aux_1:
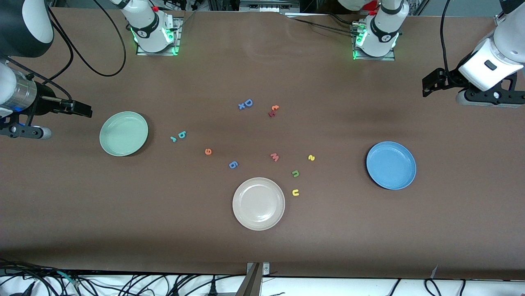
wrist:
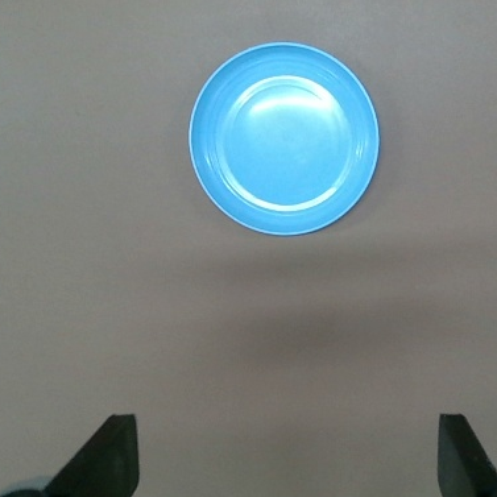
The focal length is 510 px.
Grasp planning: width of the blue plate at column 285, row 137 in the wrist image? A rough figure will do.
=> Just about 0.20 m.
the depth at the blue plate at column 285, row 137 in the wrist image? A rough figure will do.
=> 0.55 m, roughly.
